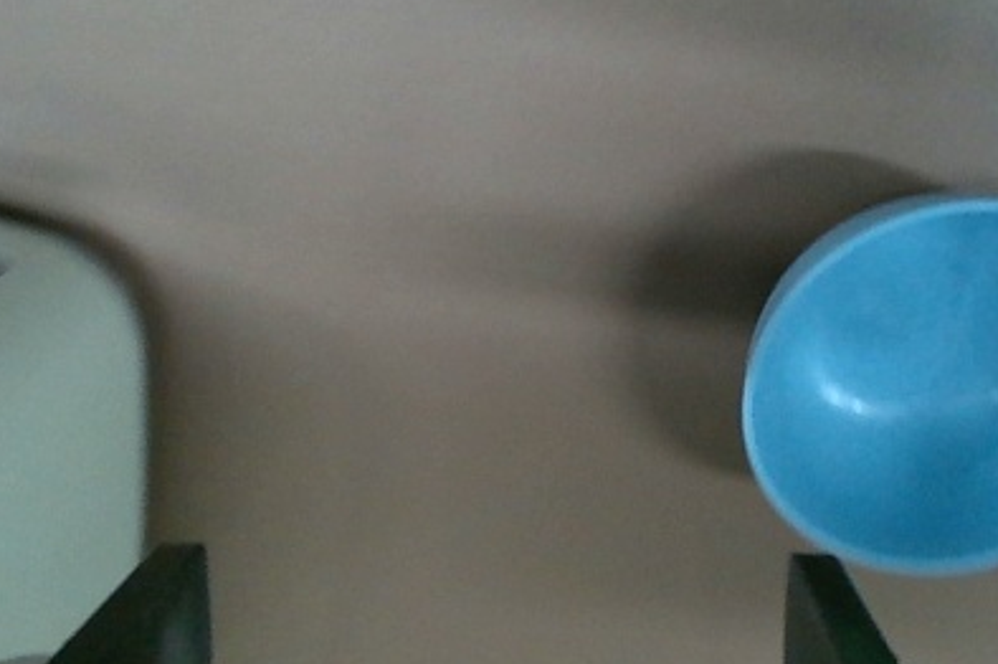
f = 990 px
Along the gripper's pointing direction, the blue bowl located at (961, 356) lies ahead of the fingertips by 0.199 meters.
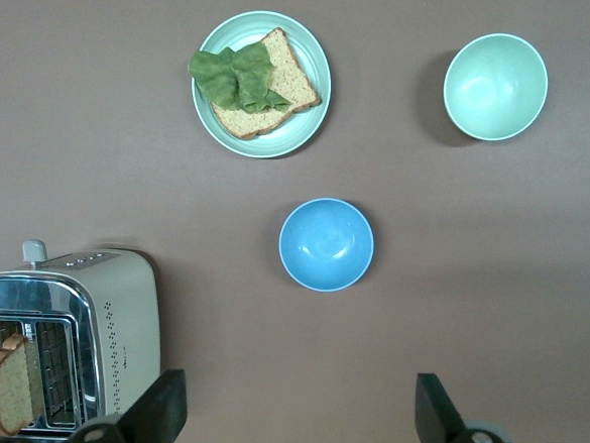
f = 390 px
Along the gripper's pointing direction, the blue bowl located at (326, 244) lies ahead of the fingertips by 0.440 meters.
